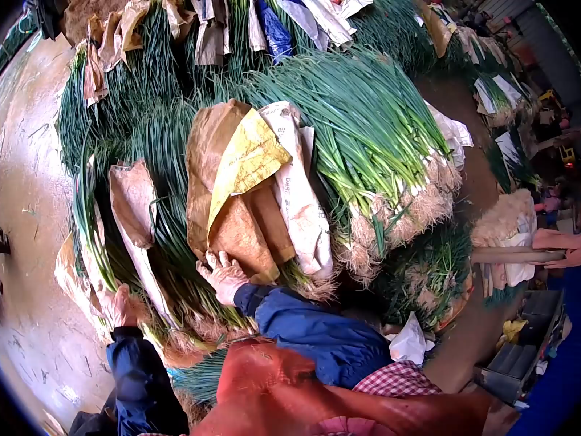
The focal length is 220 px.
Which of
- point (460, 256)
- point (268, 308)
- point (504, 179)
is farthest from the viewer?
point (504, 179)

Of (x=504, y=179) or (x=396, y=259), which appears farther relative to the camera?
(x=504, y=179)

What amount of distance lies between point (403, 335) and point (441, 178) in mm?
963

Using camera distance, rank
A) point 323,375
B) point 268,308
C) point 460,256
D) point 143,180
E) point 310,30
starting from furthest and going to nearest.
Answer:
point 460,256, point 310,30, point 143,180, point 268,308, point 323,375

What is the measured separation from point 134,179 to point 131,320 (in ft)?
1.397

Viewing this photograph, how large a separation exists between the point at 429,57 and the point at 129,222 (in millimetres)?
2472

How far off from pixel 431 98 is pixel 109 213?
2605 mm

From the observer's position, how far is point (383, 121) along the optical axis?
57.4 cm

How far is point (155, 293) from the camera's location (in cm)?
38.4

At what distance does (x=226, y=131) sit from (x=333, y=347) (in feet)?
1.893

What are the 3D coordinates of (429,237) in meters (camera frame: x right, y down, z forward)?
(0.878, 0.135, 1.211)

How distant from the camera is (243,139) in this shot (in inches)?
20.60

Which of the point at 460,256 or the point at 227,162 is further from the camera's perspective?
the point at 460,256

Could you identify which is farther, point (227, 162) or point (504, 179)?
point (504, 179)

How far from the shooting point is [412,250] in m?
1.165

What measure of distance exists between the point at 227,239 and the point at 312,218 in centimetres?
21.9

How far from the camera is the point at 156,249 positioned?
518 millimetres

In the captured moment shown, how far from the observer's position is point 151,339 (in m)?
0.431

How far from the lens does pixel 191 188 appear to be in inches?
20.83

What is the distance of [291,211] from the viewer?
56.9 cm

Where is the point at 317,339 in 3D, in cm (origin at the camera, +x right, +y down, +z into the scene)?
(3.6, 16.9, 27.6)

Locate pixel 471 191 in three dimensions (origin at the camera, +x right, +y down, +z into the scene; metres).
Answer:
(1.757, -0.232, 1.634)

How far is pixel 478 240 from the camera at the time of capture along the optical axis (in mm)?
1500
